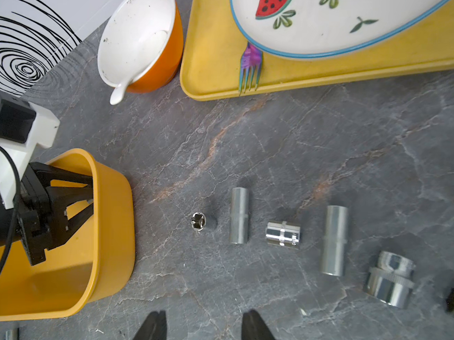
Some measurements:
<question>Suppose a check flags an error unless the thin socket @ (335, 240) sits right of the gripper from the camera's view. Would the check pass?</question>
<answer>Yes.</answer>
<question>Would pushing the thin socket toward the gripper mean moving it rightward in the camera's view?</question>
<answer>No.</answer>
